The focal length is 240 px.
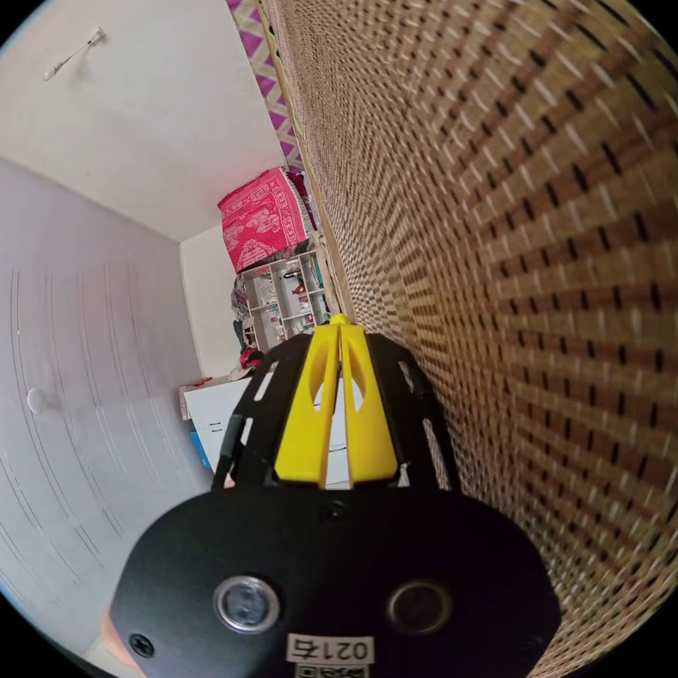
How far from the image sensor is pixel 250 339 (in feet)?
10.981

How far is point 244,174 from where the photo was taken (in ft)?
8.088

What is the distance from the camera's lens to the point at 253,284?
340.6cm

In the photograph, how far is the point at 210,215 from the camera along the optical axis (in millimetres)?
3075

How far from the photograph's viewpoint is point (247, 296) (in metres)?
3.242

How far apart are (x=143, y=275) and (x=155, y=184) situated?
1246 millimetres

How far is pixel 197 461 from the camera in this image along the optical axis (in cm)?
297.8

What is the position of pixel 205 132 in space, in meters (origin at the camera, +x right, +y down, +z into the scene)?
(-1.287, -1.945, 1.609)

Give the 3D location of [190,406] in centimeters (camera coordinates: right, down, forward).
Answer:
(-197.9, 90.3, 284.7)

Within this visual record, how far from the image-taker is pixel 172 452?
258.5 cm

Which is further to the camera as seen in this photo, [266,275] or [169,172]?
[266,275]

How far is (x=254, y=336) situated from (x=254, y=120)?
2621 millimetres

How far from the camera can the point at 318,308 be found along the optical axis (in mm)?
3382

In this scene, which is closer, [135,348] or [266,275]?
[135,348]

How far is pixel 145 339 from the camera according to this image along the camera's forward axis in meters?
2.595

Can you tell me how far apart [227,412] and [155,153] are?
299.7 cm

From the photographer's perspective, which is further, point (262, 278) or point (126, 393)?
point (262, 278)

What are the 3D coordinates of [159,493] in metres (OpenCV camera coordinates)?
(-2.162, 1.882, 2.125)

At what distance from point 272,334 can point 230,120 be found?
8.967ft

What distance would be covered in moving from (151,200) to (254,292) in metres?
1.934

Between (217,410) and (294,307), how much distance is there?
171.6cm
